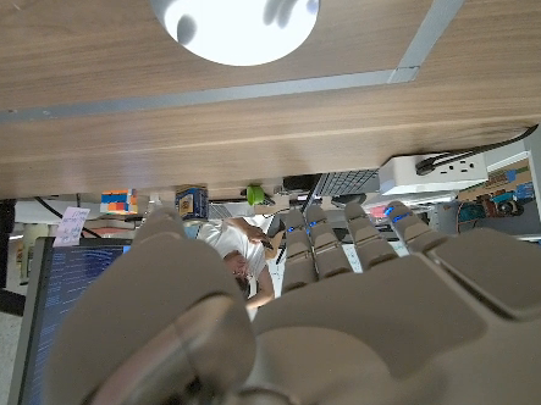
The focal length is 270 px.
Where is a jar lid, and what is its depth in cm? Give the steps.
Location: (232, 12)
Endpoints: (159, 19), (315, 19)
Size in pixels = 315 − 159 = 156 px
True size ≈ 8.0 cm
Distance from the camera = focal length × true size / size in pixels = 270 × 8.0 / 156 = 13.8 cm
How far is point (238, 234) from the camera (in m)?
1.753
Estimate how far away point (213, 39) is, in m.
0.150
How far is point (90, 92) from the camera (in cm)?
21.7
